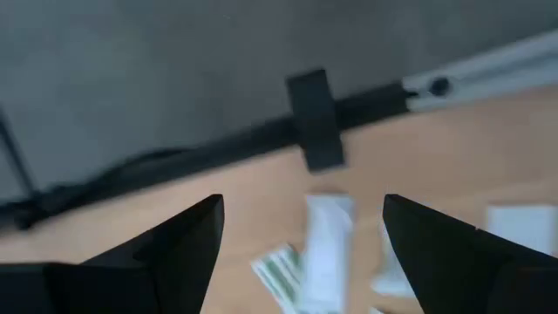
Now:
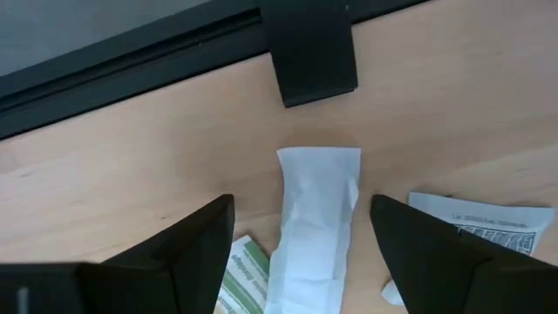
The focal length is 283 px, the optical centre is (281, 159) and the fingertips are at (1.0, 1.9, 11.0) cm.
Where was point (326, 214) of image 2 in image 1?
[333, 233]
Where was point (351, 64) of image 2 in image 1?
[341, 153]
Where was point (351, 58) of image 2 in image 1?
[341, 150]
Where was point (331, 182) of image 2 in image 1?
[335, 214]
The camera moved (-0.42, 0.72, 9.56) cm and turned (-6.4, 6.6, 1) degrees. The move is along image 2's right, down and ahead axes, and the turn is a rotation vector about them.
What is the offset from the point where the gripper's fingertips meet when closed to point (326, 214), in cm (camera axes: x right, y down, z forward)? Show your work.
In image 1: (333, 233)
Lens distortion: small
Without the rotation = (333, 233) rotated by (6.4, -6.6, -1) degrees = (300, 199)
Shift in x = 300 - 326 = -26 px
Pixels from centre = 300 - 281 = 19 px
Depth = (focal length × move right - pixels from centre × move ahead) / shift = (283 × (-0.42) - 19 × 9.56) / (-26) = (-118.86 - 181.64) / (-26) = -300.5 / (-26) = 11.6 cm
Right of the camera = (x - centre x) × depth / focal length = (326 - 281) × 11.6 / 283 = 1.8 cm
Down from the camera = (y - centre y) × depth / focal length = (214 - 159) × 11.6 / 283 = 2.3 cm
From the fingertips = (right, down, depth) - fingertips = (1.8, 2.3, 11.6) - (1.0, 1.9, 11.0) = (0.8, 0.4, 0.6) cm
Between the fingers? yes
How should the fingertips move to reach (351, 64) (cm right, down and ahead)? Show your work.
In image 1: (341, 153)
Lens distortion: small
Without the rotation = (341, 153) rotated by (6.4, -6.6, -1) degrees = (308, 121)
Shift in y = 121 - 64 = 57 px
Pixels from centre = 121 - 159 = -38 px
Depth = (focal length × move down - pixels from centre × move ahead) / shift = (283 × 0.72 - (-38) × 9.56) / 57 = (203.76 - (-363.28)) / 57 = 567.04 / 57 = 9.9 cm
Right of the camera = (x - centre x) × depth / focal length = (351 - 281) × 9.9 / 283 = 2.4 cm
Down from the camera = (y - centre y) × depth / focal length = (64 - 159) × 9.9 / 283 = -3.3 cm
From the fingertips = (right, down, depth) - fingertips = (2.4, -3.3, 9.9) - (1.0, 1.9, 11.0) = (1.4, -5.2, -1.1) cm
Between the fingers? no
